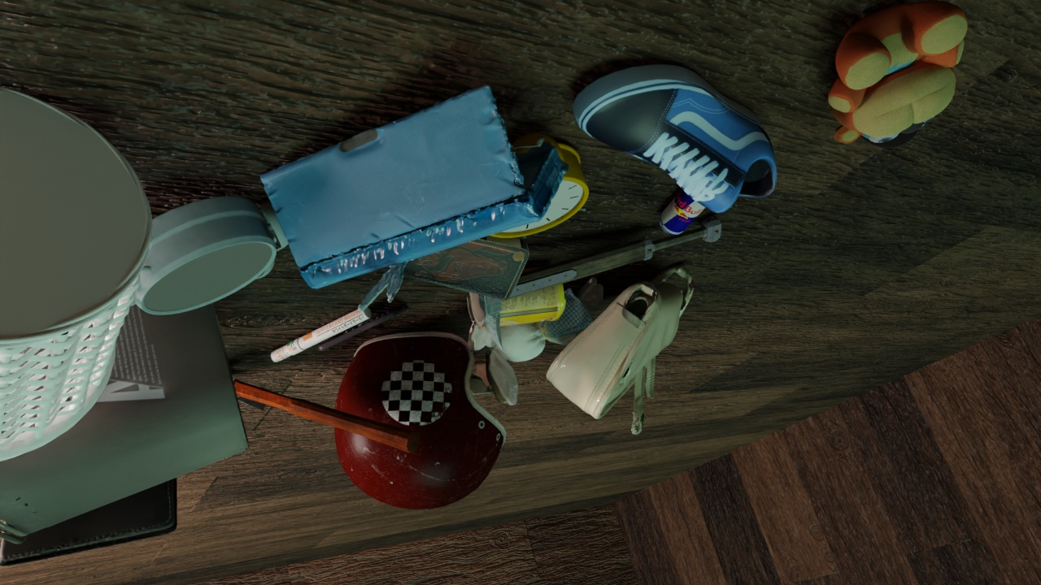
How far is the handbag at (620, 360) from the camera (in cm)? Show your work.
Opposite edges: (689, 275), (631, 433)
Actual size ≈ 21.6 cm
Size in pixels = sqrt((689 - 631)^2 + (433 - 275)^2) = 168 px
Focal length ≈ 750 px
Depth = focal length * actual size / size in pixels = 750 * 21.6 / 168 = 96.4 cm
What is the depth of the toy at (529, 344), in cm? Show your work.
Opposite edges: (466, 299), (603, 299)
Actual size ≈ 18.1 cm
Size in pixels = 603 - 466 = 137 px
Depth = focal length * actual size / size in pixels = 750 * 18.1 / 137 = 99.1 cm
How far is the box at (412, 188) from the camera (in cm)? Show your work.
Opposite edges: (290, 248), (552, 147)
Actual size ≈ 22.5 cm
Size in pixels = sqrt((552 - 290)^2 + (248 - 147)^2) = 281 px
Depth = focal length * actual size / size in pixels = 750 * 22.5 / 281 = 60.1 cm
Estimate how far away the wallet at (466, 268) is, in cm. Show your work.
Opposite edges: (407, 262), (517, 283)
Actual size ≈ 11.4 cm
Size in pixels = sqrt((517 - 407)^2 + (283 - 262)^2) = 112 px
Depth = focal length * actual size / size in pixels = 750 * 11.4 / 112 = 76.3 cm
